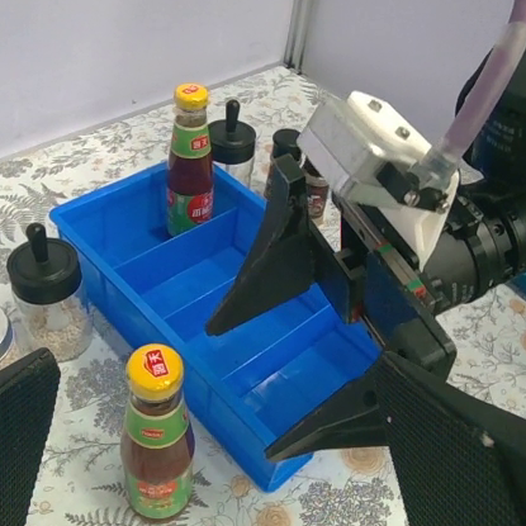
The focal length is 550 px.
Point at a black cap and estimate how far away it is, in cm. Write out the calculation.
Pixel: (42, 263)
Edge pixels: (14, 250), (75, 291)
Size in the image = sqrt((75 - 14)^2 + (291 - 250)^2) = 73 px
Actual size: about 6.3 cm
Distance = focal length * actual size / size in the image = 550 * 6.3 / 73 = 47.5 cm
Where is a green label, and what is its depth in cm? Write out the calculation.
Pixel: (157, 497)
Edge pixels: (130, 496), (191, 491)
Size in the image = sqrt((191 - 130)^2 + (496 - 491)^2) = 61 px
Actual size: about 4.5 cm
Distance = focal length * actual size / size in the image = 550 * 4.5 / 61 = 40.6 cm
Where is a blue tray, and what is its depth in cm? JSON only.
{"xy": [265, 370], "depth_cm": 52.0}
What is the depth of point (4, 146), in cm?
76.6
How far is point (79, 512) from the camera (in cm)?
43.9
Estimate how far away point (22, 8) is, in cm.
66.9
